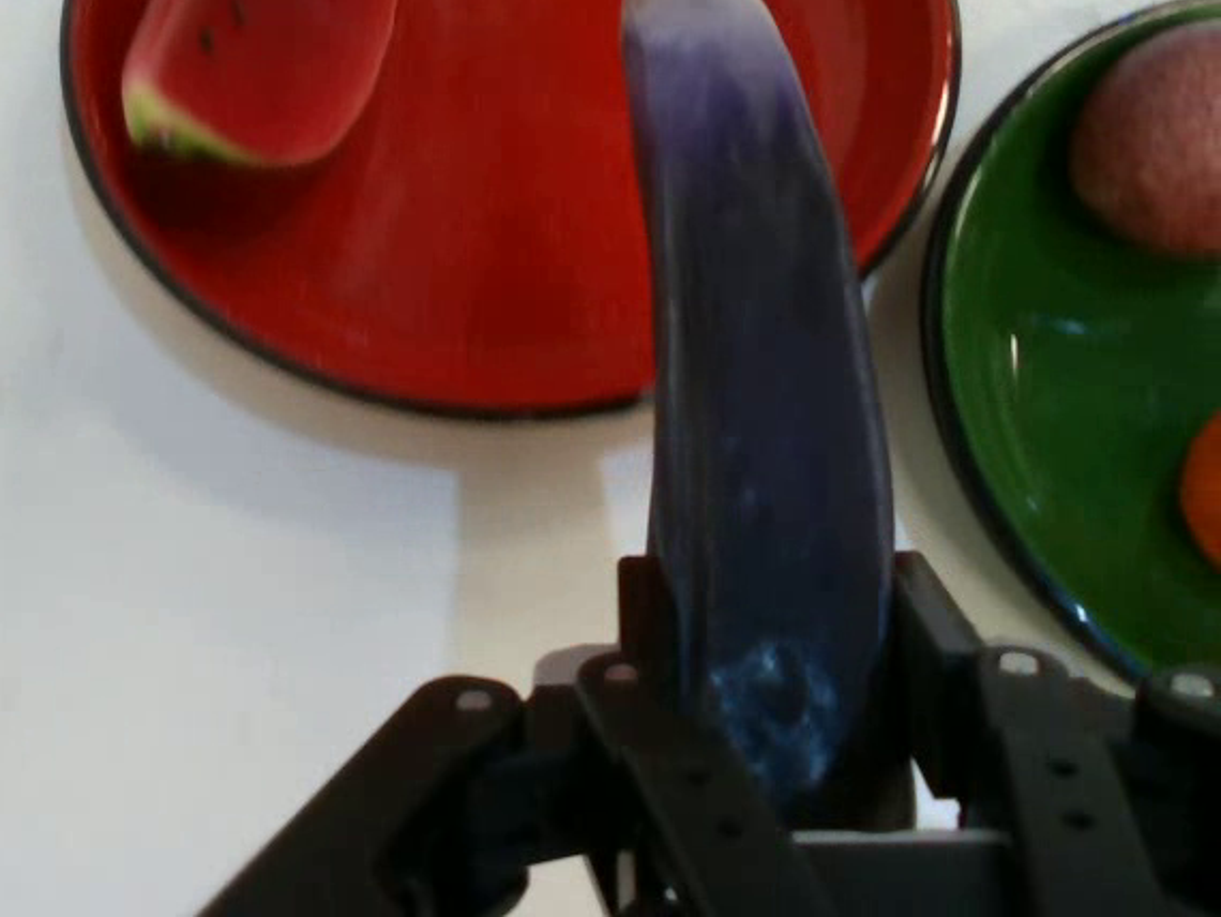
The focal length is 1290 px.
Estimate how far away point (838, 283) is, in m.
0.168
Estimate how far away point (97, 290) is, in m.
0.363
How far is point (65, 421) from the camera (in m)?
0.350
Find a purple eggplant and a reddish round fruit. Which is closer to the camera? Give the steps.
Purple eggplant: pixel (759, 403), depth ≈ 16.3 cm
Reddish round fruit: pixel (1153, 138), depth ≈ 32.9 cm
Compare the depths: 16.3 < 32.9
Closer: purple eggplant
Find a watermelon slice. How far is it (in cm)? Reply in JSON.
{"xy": [270, 18], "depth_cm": 32.4}
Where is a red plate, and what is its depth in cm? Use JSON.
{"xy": [495, 275], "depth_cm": 36.0}
